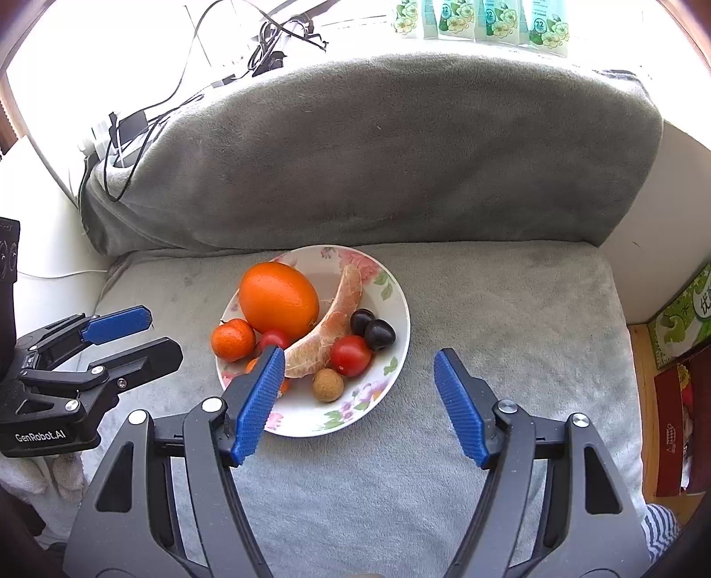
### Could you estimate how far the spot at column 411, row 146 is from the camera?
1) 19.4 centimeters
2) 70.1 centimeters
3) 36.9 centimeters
1)

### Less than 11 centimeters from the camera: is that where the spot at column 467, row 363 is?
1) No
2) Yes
1)

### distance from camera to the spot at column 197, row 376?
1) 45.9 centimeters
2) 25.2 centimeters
2)

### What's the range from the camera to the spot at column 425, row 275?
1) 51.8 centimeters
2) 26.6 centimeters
2)

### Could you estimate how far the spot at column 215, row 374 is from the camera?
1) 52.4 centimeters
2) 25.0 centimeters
2)

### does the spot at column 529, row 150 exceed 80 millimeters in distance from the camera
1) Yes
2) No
1)

